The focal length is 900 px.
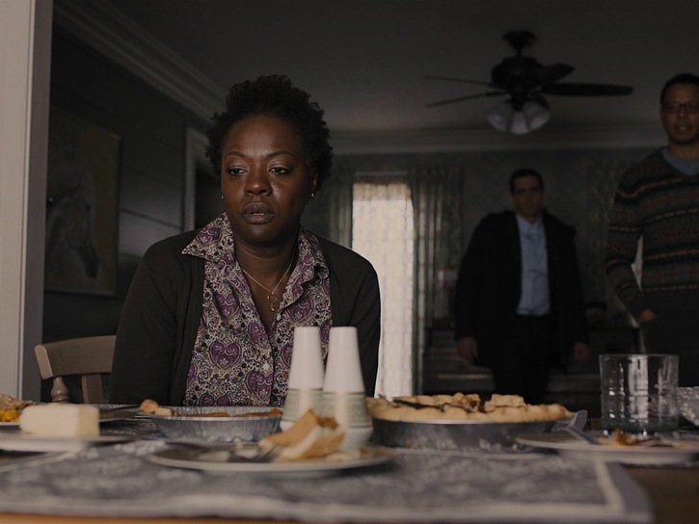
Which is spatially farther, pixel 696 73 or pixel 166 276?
pixel 696 73

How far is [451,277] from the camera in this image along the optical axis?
357 inches

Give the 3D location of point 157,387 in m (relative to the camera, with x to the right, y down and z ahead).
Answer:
(-0.38, 0.25, 1.77)

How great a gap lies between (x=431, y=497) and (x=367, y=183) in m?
8.80

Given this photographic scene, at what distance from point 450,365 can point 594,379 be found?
3.77ft

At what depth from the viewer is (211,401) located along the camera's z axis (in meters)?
1.80

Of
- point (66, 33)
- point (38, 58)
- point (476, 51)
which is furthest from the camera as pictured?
point (476, 51)

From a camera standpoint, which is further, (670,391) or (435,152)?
(435,152)

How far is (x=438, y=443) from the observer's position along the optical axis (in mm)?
1025

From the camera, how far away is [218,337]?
1.84 meters

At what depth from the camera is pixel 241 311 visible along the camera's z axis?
1.89 metres

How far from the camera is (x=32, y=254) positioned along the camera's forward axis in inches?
117

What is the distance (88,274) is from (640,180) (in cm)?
357

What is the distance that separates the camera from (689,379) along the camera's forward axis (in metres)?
2.82

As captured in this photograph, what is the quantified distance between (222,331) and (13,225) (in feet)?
4.48

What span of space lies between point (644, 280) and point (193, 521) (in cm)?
274

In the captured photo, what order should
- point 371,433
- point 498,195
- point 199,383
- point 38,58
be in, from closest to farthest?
point 371,433, point 199,383, point 38,58, point 498,195

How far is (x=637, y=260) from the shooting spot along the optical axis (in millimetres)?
8687

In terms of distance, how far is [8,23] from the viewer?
2953 millimetres

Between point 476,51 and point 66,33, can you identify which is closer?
point 66,33

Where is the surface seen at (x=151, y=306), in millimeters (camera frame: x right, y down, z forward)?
(-395, 90, 1807)

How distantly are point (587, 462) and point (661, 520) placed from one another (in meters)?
0.20

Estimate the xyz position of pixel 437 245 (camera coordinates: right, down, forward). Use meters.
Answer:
(0.89, -0.17, 9.18)
